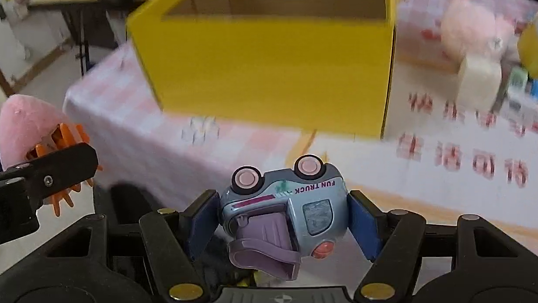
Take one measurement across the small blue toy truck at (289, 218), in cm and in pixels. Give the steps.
Physical size ≈ 4.8 cm
Opposite edges: (224, 231), (348, 208)
Size in pixels = √((348 − 224)² + (231 − 208)²) = 126 px
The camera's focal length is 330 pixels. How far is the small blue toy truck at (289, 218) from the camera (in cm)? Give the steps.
Distance = focal length × physical size / size in pixels = 330 × 4.8 / 126 = 12.6 cm
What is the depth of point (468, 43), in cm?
28.5
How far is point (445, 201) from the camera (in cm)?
23.6
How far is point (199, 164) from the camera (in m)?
0.299
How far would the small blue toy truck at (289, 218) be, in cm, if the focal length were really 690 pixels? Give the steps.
Distance = focal length × physical size / size in pixels = 690 × 4.8 / 126 = 26.3 cm
